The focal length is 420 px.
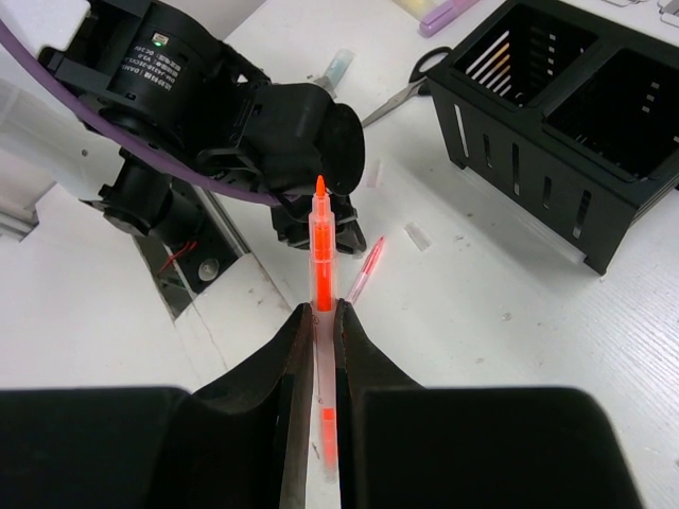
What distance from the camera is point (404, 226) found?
1.453ft

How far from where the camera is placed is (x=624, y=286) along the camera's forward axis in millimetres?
346

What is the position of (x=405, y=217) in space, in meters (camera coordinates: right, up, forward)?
(0.068, 0.042, 0.446)

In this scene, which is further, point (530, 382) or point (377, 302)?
point (377, 302)

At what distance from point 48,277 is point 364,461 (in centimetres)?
76.7

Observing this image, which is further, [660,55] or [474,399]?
[660,55]

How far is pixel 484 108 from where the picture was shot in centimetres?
30.8

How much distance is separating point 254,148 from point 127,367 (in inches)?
15.58

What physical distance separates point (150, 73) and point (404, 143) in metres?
0.315

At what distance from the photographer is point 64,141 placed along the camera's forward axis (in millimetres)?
377

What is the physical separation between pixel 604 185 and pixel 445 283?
6.90 inches

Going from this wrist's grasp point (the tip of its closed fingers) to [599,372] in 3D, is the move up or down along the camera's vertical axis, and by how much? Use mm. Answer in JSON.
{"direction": "down", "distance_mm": 73}

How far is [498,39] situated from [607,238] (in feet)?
0.602

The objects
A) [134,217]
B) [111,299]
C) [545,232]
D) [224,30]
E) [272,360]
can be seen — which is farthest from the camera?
[224,30]

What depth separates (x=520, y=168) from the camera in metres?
0.328

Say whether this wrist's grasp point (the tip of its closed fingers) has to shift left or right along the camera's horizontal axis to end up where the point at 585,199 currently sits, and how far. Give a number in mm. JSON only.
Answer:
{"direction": "right", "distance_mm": 171}

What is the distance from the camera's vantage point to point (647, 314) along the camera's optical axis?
33.3 centimetres

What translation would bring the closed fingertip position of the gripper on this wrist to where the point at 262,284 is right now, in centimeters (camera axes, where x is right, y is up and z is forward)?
(-8.6, -1.2, 33.6)

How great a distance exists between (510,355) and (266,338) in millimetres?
248

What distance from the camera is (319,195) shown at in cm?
12.9

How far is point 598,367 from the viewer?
1.090ft

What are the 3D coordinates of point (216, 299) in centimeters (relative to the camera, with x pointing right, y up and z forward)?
(-15.0, -5.1, 50.3)

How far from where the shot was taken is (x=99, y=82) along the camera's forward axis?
8.37 inches

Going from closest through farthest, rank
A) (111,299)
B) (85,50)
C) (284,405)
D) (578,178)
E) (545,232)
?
(284,405) < (85,50) < (578,178) < (545,232) < (111,299)

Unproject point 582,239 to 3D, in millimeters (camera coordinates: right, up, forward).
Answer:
(193, 15, 332)

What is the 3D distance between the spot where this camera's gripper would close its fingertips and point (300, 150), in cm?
12.3
